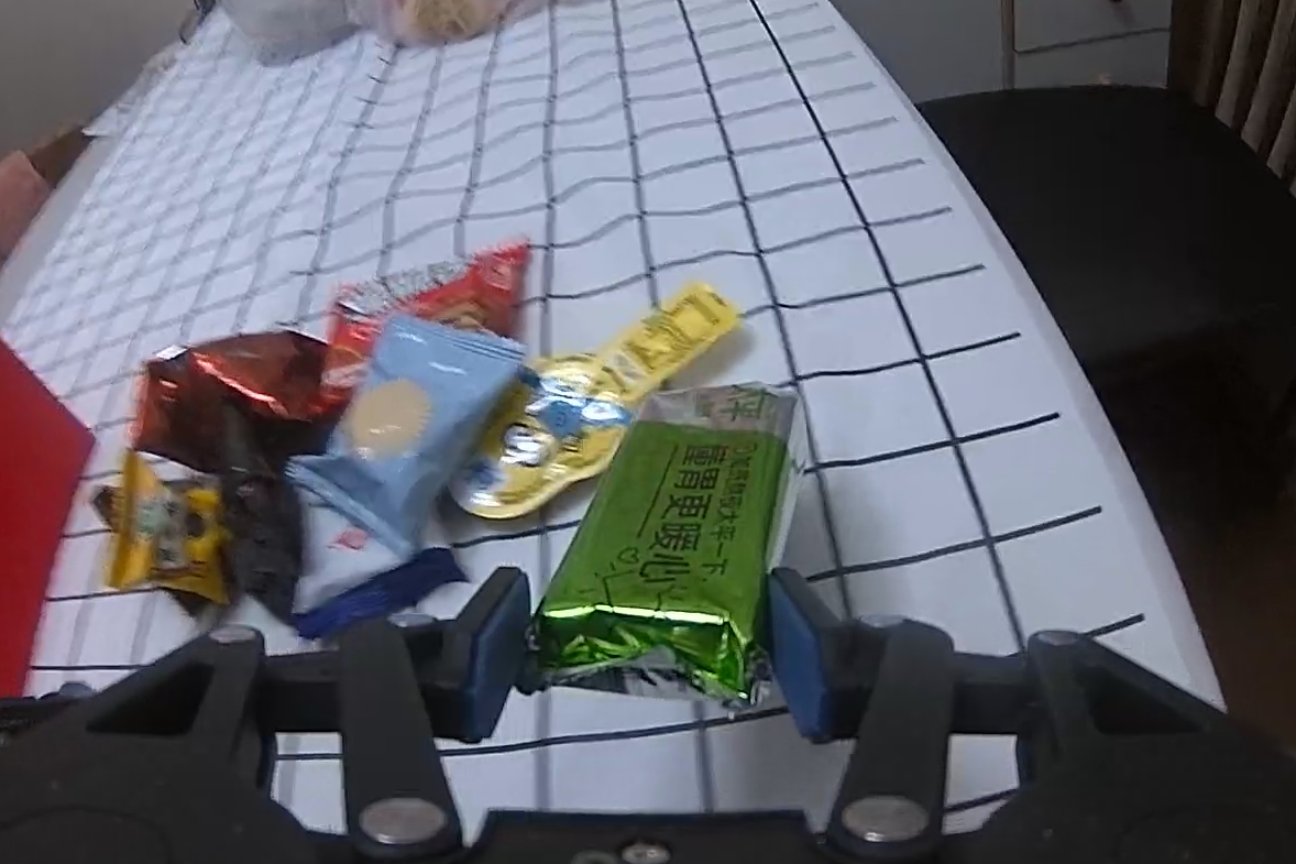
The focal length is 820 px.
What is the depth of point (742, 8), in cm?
50.3
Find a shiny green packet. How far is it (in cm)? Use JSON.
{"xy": [656, 590], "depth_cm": 13.1}
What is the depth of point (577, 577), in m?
0.14
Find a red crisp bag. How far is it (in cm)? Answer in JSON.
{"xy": [473, 293], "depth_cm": 32.9}
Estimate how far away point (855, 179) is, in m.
0.35
